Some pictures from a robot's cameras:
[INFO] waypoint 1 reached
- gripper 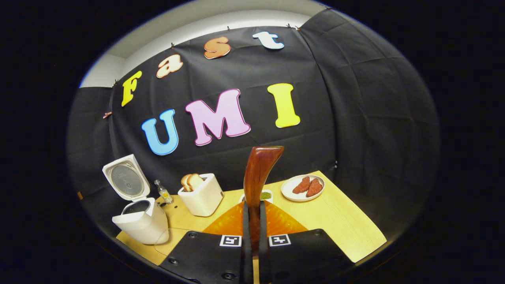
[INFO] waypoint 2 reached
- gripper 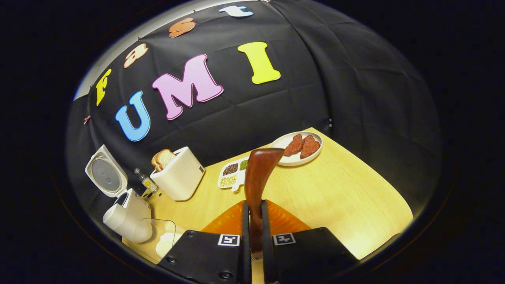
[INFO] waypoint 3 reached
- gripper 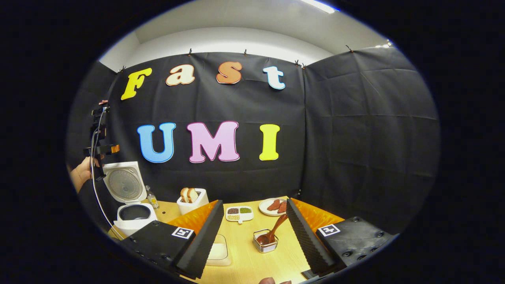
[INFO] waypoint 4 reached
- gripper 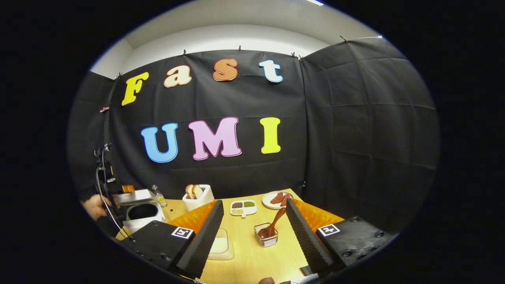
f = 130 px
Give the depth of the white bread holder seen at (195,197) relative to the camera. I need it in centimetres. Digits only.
56.3
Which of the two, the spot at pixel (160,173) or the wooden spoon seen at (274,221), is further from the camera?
spot at pixel (160,173)
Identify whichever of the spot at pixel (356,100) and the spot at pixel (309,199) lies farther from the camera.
spot at pixel (309,199)
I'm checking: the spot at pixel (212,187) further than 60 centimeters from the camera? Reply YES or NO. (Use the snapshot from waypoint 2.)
NO.
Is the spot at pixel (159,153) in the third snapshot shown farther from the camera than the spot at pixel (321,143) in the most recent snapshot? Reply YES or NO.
NO.
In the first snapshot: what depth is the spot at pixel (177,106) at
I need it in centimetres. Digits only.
67.8
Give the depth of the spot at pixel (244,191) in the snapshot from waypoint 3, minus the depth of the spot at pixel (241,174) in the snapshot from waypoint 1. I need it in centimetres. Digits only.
12.9
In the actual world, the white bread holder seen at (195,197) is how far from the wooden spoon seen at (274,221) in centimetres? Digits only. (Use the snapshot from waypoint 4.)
42.7
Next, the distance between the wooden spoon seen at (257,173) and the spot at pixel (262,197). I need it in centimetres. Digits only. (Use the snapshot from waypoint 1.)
47.0
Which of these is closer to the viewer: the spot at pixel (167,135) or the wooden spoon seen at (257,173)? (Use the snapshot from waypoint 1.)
wooden spoon seen at (257,173)
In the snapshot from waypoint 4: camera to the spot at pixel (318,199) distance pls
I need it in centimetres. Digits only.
90.0
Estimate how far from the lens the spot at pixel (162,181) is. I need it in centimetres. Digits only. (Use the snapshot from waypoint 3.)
72.7
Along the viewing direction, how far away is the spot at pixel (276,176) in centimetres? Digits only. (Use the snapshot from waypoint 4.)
97.6
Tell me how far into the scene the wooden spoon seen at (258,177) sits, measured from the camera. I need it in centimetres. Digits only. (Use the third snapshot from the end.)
10.7
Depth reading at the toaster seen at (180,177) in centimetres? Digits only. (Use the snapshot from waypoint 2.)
38.1
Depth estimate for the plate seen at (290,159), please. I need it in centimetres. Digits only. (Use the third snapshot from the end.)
37.8
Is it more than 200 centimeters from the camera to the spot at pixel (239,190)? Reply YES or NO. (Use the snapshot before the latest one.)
NO.
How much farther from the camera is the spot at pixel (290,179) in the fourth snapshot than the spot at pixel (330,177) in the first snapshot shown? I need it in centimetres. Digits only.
21.9
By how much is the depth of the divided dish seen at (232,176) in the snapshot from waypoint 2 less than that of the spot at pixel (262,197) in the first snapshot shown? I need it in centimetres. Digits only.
9.2
